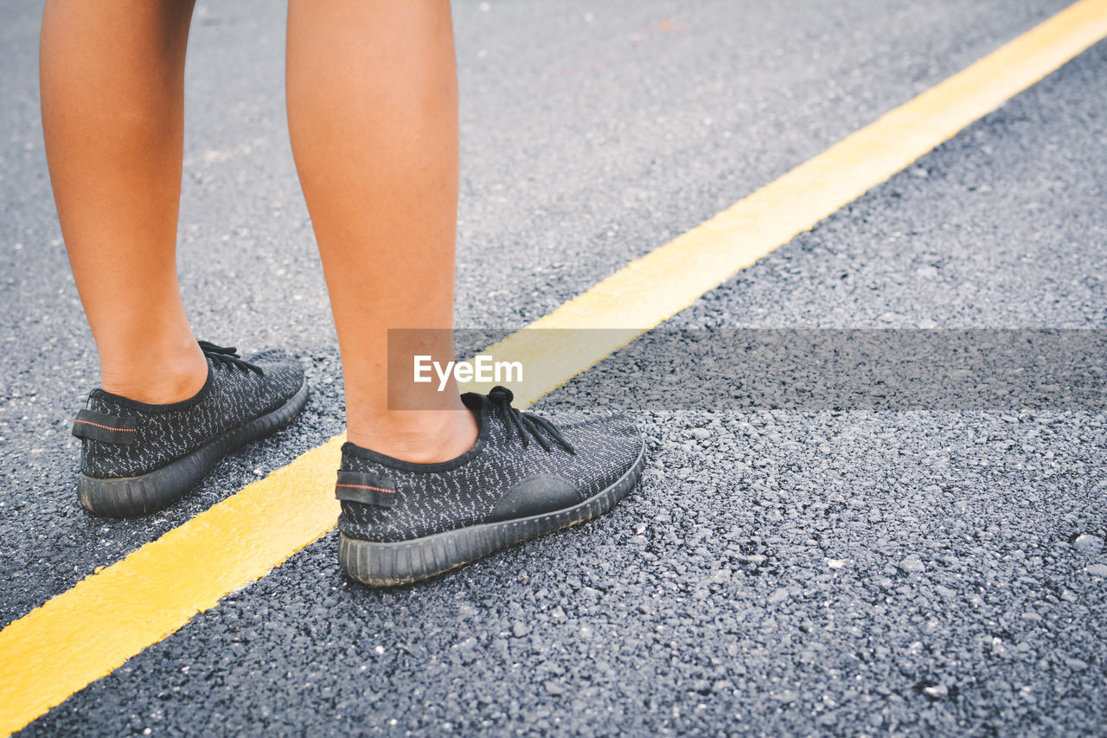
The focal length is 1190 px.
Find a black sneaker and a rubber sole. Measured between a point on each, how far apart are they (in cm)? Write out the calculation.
Black sneaker: at (479, 491), depth ≈ 93.0 cm
Rubber sole: at (467, 539), depth ≈ 92.7 cm
Difference in the image plane ≈ 3.8 cm
Depth difference = 93.0 - 92.7 = 0.3 cm
Total distance = √(difference in the image plane² + depth difference²) = √(3.8² + 0.3²) = 3.8 cm
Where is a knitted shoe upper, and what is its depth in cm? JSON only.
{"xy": [485, 472], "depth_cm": 93.5}
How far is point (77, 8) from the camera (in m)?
0.90
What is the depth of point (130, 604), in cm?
92.0
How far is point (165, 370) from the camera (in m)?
1.00
